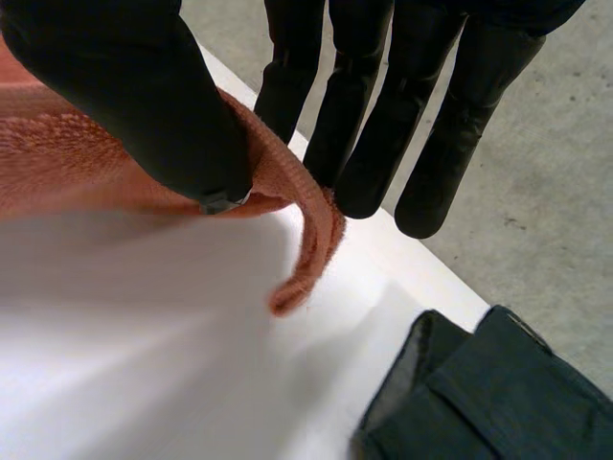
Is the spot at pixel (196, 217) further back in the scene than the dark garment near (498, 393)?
Yes
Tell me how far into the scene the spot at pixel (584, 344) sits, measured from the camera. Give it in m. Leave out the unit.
0.492
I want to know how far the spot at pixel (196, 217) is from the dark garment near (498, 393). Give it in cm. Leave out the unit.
24.3
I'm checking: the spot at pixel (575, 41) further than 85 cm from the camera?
No
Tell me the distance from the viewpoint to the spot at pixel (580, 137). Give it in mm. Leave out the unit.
454
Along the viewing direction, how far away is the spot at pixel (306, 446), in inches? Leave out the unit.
8.0
